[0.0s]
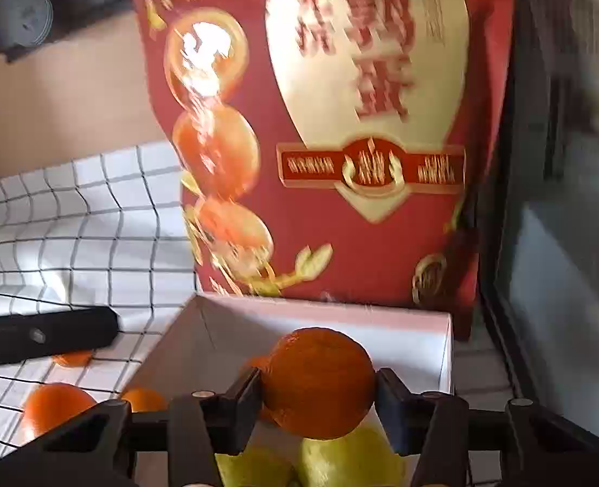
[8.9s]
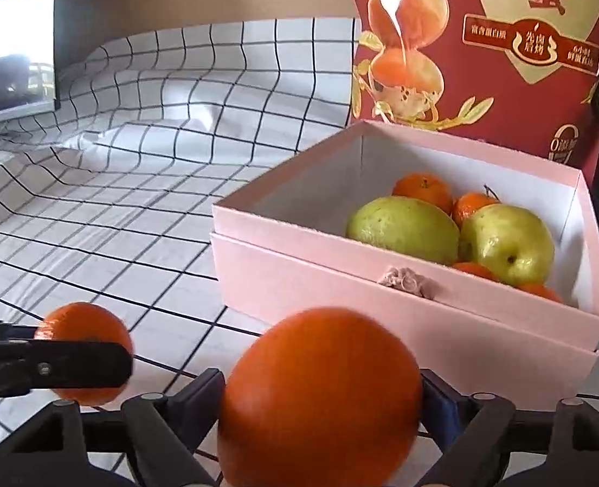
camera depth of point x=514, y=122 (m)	0.293
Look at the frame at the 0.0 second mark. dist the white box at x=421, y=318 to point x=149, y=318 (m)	0.280
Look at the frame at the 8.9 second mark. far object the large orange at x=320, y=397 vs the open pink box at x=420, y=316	open pink box
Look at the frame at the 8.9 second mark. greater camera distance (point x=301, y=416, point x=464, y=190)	point x=464, y=190
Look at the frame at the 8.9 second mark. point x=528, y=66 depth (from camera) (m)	0.267
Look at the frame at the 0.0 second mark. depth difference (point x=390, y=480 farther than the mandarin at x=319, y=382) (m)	0.062
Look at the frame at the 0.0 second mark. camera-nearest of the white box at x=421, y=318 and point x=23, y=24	white box at x=421, y=318
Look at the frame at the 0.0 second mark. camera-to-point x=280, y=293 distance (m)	0.306
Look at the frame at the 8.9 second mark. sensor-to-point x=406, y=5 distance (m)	0.305
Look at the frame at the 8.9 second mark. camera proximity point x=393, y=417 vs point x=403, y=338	point x=393, y=417
